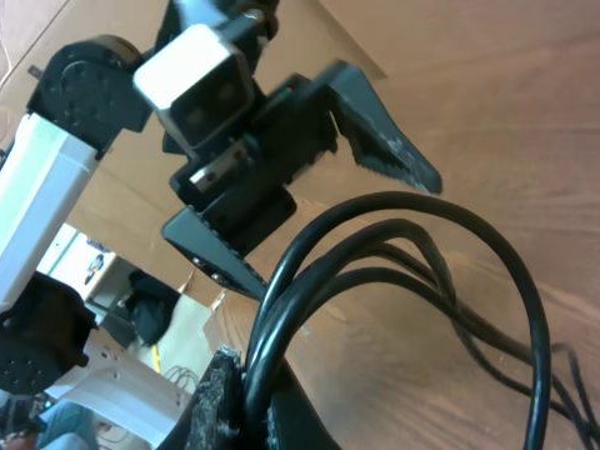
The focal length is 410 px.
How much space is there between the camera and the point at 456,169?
0.67 metres

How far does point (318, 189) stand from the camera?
97.7cm

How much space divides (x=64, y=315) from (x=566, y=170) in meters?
0.59

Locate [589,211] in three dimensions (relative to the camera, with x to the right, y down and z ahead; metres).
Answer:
(0.316, -0.015, 0.473)

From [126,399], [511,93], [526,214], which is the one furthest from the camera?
[511,93]

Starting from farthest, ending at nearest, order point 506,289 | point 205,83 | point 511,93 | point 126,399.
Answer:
point 511,93 > point 506,289 > point 126,399 > point 205,83

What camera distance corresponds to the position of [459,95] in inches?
30.61

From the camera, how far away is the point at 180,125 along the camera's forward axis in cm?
17.4

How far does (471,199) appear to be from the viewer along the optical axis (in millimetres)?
610

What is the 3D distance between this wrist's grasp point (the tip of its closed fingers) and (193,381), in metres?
2.57

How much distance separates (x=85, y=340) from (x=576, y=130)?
2.069ft

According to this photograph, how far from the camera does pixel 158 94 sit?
162 millimetres

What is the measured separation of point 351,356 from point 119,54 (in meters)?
0.50

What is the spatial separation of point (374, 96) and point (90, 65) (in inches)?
6.87

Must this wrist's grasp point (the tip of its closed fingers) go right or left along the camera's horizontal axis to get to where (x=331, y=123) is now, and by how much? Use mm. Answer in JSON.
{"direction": "right", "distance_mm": 28}

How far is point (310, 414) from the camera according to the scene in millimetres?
66

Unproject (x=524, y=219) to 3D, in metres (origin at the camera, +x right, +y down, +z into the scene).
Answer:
(0.276, -0.007, 0.528)

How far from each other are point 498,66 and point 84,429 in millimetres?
1895

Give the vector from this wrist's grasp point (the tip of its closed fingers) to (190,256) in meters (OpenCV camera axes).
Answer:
(-0.048, -0.018, 0.114)

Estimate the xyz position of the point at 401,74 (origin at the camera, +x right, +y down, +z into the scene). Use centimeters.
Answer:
(24.3, -36.3, 99.9)

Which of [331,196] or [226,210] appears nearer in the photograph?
[226,210]

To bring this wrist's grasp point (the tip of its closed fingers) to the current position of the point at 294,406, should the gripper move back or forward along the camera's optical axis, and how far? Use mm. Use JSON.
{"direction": "back", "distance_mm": 27}

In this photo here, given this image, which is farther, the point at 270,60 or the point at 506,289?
the point at 270,60

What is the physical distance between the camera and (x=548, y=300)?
1.477 feet

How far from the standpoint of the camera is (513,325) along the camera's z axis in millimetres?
462

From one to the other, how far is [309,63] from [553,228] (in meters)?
0.73

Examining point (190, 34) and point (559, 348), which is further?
point (559, 348)
